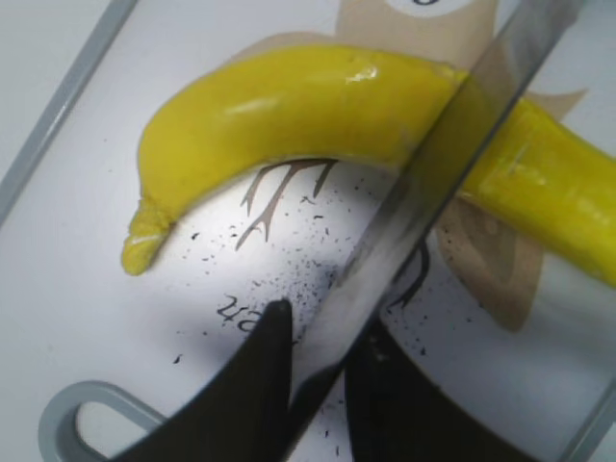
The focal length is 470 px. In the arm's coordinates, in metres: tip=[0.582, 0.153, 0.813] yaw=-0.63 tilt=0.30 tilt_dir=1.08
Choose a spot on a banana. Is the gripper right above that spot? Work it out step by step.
Banana: at (345, 103)
Spot straight below the gripper: (323, 306)
Gap right in the picture ≈ 0.006 m
Gap up in the picture ≈ 0.061 m
Picture right, in the arm's axes = (cos(yaw), sin(yaw)) = (cos(-0.63), sin(-0.63)) = (0.808, -0.589)
Picture up, in the arm's axes = (-sin(yaw), cos(yaw)) = (0.589, 0.808)
Move = gap right × picture right + gap up × picture up = 0.006 × (0.808, -0.589) + 0.061 × (0.589, 0.808) = (0.041, 0.046) m
Goal = tip + move = (0.582, 0.153) + (0.041, 0.046) = (0.623, 0.199) m
Length of the move = √(0.041² + 0.046²) = 0.062 m
Lined up (within 0.02 m)? 0.062 ≥ 0.02, so no
